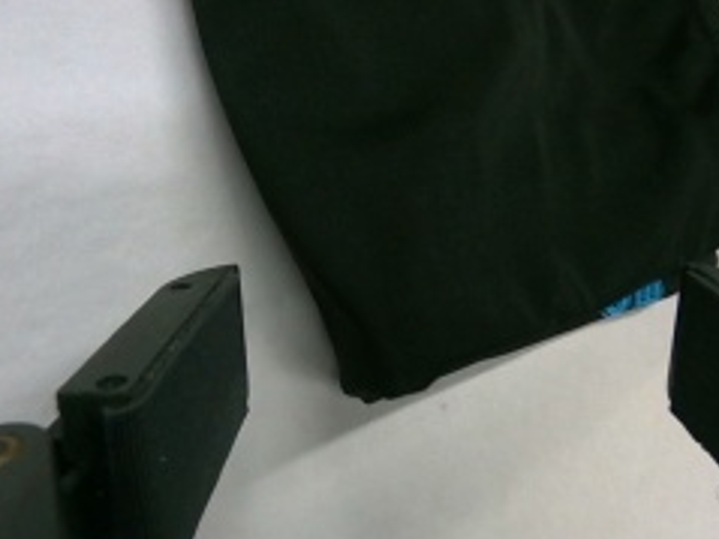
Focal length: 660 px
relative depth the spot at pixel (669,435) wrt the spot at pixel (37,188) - 7 centimetres
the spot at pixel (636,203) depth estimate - 15 centimetres
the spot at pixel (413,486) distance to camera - 14 centimetres
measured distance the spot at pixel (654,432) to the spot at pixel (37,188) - 16 centimetres
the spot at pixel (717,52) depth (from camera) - 18 centimetres
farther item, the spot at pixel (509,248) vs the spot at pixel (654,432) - The spot at pixel (654,432)
